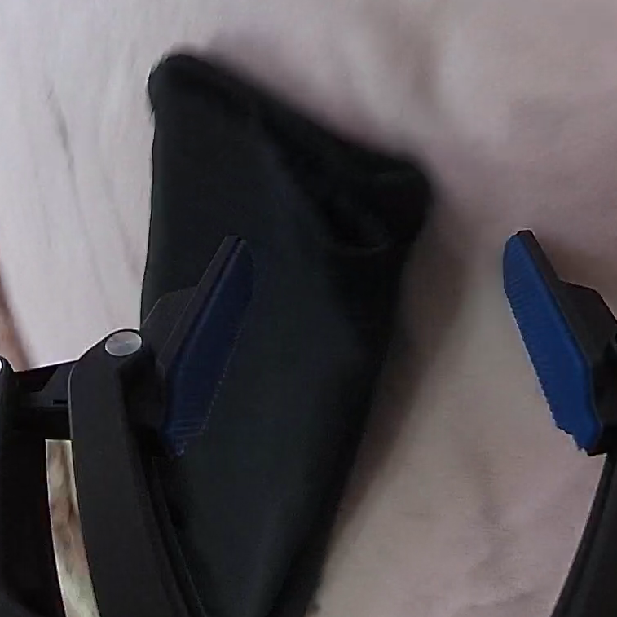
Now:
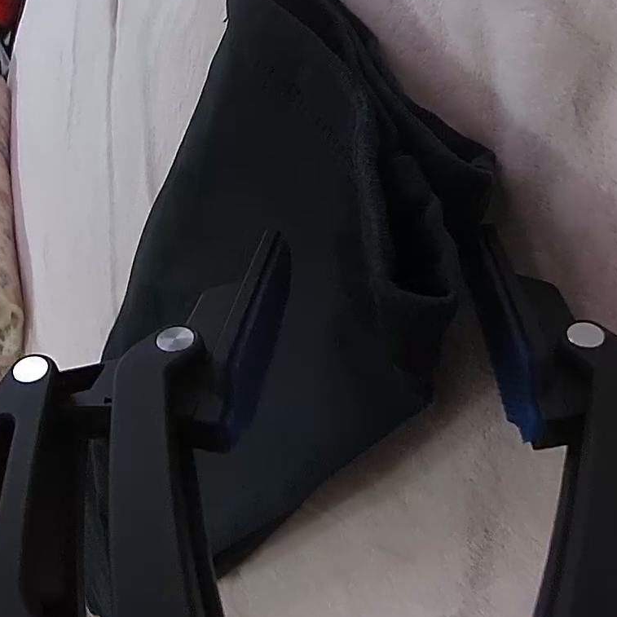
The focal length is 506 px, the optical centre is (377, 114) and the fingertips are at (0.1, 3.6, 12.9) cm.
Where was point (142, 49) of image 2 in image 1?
[96, 160]
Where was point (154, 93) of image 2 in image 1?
[117, 195]
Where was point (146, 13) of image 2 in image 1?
[91, 128]
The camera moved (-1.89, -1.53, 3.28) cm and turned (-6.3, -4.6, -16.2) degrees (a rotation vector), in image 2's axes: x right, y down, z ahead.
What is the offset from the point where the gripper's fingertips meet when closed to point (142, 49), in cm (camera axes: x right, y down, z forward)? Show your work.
Match in image 1: (96, 160)
Lens distortion: too large to triangulate
Estimated depth ≈ 31.5 cm
Right of the camera ≈ -16.0 cm
Down from the camera ≈ -4.4 cm
From the fingertips = (right, down, depth) - fingertips = (-16.0, -4.4, 31.5) - (0.1, 3.6, 12.9) = (-16.1, -8.0, 18.6) cm
Would closing now pinch that exact spot? no
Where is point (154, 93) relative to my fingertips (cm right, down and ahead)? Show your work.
Match in image 1: (117, 195)
Lens distortion: too large to triangulate
Estimated depth ≈ 28.7 cm
Right of the camera ≈ -13.6 cm
Down from the camera ≈ -1.3 cm
From the fingertips = (right, down, depth) - fingertips = (-13.6, -1.3, 28.7) - (0.1, 3.6, 12.9) = (-13.7, -4.9, 15.8) cm
Would closing now pinch that exact spot? no
